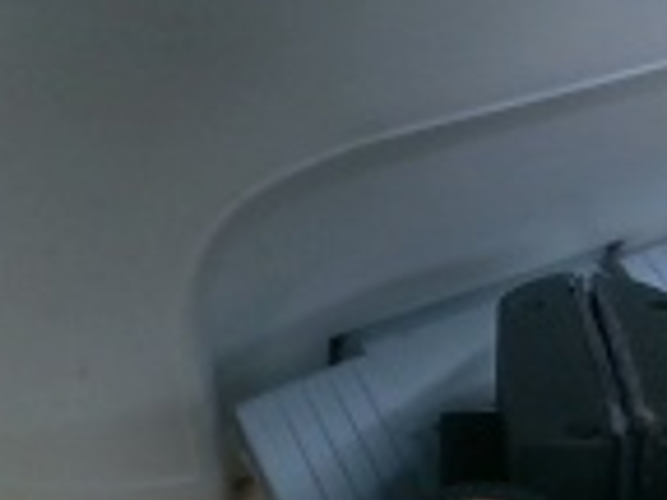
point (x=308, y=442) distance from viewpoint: 93 millimeters
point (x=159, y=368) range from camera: 97 millimeters
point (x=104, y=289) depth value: 85 millimeters
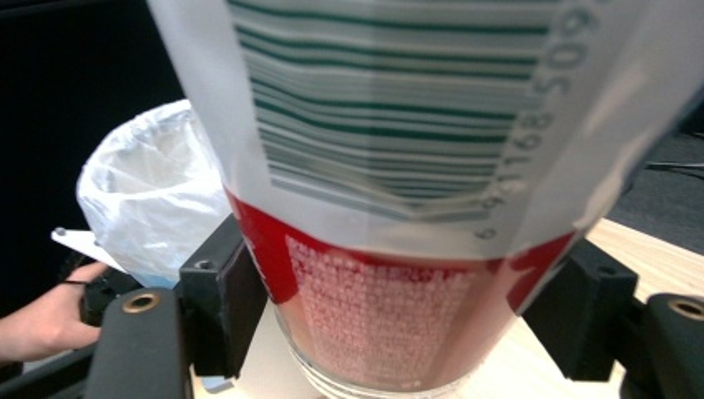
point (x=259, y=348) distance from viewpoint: 363 millimeters
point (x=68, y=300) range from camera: 358 millimeters
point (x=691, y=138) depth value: 1619 millimeters
